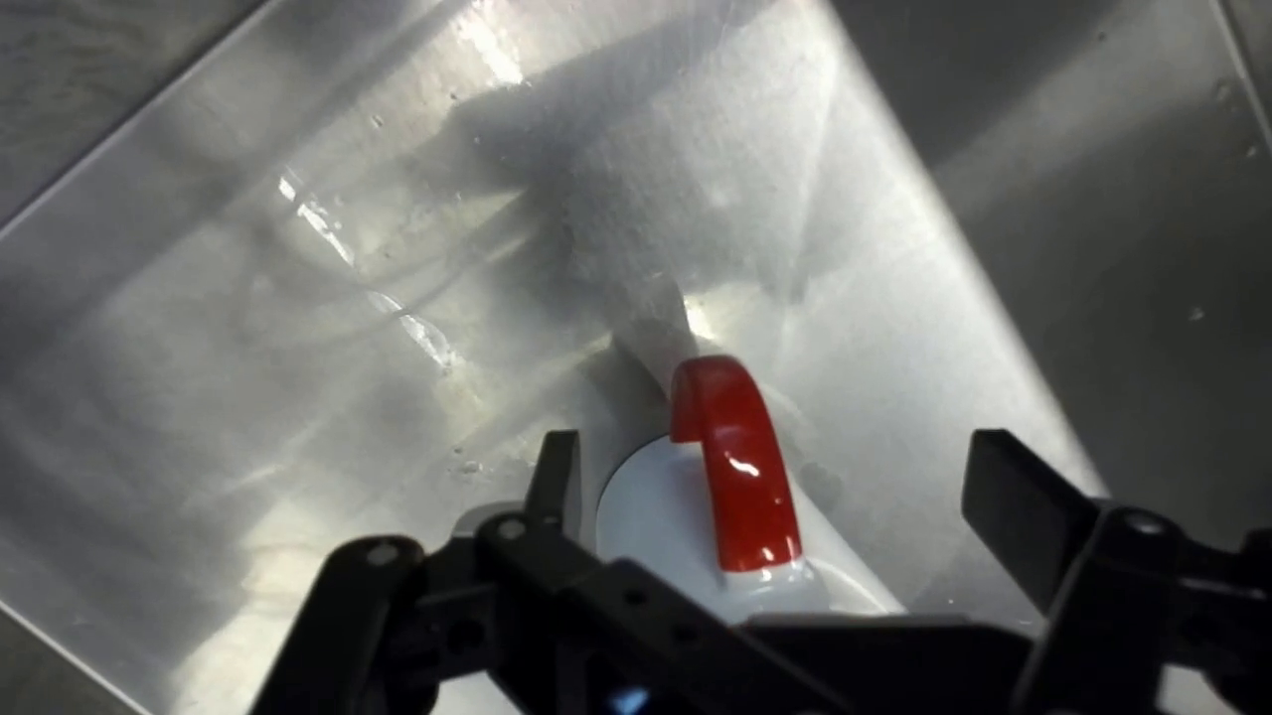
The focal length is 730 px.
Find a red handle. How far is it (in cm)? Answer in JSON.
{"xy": [717, 403], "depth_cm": 16.1}
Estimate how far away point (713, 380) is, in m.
0.167
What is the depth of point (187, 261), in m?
0.214
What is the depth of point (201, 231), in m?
0.211
